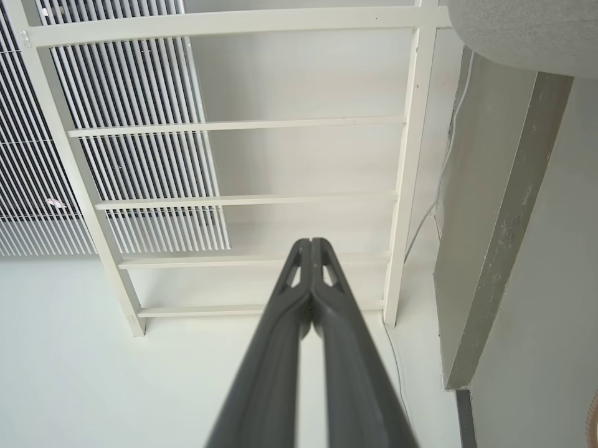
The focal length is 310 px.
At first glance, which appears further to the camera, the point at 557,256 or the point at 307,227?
the point at 307,227

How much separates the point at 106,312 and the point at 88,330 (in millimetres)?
82

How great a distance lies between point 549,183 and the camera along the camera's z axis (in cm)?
58.8

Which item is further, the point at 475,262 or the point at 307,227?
the point at 307,227

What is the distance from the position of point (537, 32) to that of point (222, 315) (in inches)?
39.21

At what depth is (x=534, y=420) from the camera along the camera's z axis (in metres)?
0.644

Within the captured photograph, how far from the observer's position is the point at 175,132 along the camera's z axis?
0.768 meters

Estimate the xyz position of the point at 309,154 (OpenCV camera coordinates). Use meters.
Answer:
(0.038, -0.225, 0.988)

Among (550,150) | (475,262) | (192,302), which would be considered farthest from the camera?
(192,302)

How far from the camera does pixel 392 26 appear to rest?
0.606 meters

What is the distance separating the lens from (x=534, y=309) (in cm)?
64.6

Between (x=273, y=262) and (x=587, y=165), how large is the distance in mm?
715

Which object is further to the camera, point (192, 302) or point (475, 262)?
point (192, 302)

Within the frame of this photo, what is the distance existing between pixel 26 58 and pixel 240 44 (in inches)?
19.69

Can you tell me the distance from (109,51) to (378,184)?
83.3cm

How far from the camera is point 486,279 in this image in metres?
0.732

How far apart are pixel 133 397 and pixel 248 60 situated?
3.606 feet

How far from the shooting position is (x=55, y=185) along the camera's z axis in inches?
38.61

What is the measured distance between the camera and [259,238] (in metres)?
1.088

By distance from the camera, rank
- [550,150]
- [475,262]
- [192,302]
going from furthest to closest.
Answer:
1. [192,302]
2. [475,262]
3. [550,150]

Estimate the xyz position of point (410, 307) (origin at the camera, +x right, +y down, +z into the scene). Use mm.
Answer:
(374, 281, 1012)

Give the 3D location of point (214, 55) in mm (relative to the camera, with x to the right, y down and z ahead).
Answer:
(-238, -479, 856)

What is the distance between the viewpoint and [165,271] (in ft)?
3.490
